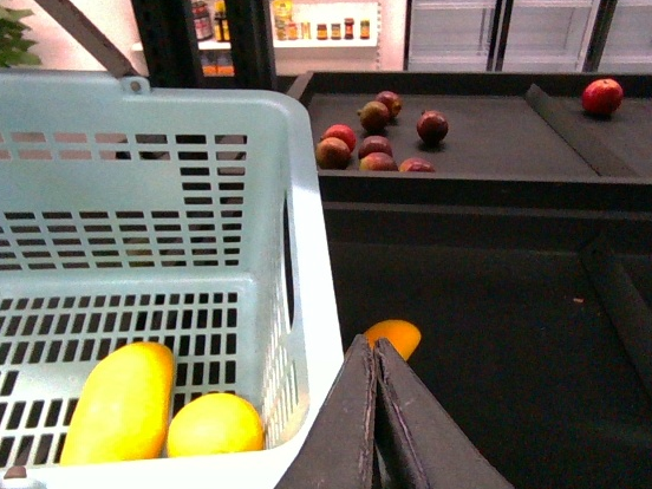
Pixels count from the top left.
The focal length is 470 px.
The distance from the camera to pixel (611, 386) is five hundred eighty millimetres.
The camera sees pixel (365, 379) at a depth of eighty-two millimetres.
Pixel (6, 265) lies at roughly four hundred twenty-five millimetres from the camera.
